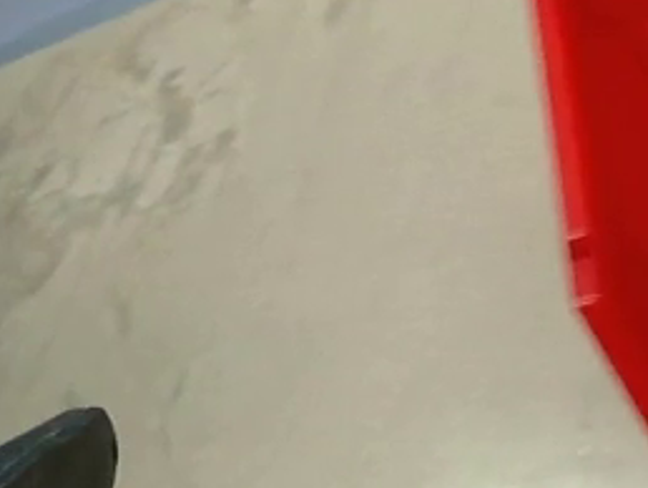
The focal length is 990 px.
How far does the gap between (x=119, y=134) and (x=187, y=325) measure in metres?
0.15

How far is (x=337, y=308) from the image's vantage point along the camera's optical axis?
17.06 inches

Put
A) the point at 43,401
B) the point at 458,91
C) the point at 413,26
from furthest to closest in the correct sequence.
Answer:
the point at 43,401 → the point at 413,26 → the point at 458,91

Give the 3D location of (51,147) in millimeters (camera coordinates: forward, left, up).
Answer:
(634, 169, 60)

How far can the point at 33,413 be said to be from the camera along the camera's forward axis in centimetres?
56.6

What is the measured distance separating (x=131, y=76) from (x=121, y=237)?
0.336 feet

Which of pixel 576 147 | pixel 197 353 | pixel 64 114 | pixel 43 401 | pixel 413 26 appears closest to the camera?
pixel 576 147

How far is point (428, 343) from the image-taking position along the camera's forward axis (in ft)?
1.30

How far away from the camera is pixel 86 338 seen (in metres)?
0.55

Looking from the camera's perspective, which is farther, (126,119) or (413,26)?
(126,119)

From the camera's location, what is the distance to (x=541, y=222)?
0.38 metres

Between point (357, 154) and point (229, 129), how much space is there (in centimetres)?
9.5

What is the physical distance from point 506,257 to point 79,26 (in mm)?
384

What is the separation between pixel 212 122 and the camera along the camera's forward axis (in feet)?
1.74

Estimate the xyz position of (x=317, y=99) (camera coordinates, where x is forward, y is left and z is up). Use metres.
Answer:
(0.482, 0.002, 0.069)

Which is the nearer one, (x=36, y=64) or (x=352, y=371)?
(x=352, y=371)

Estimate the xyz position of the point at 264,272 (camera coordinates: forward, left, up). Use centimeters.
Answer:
(47.2, 2.7, -1.4)

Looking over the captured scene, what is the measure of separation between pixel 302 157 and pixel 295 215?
0.095 ft

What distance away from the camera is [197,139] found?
537 millimetres

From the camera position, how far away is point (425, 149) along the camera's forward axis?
427 millimetres

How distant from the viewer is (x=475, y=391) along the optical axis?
0.37m

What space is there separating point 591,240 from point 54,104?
0.46m

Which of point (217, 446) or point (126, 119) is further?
point (126, 119)
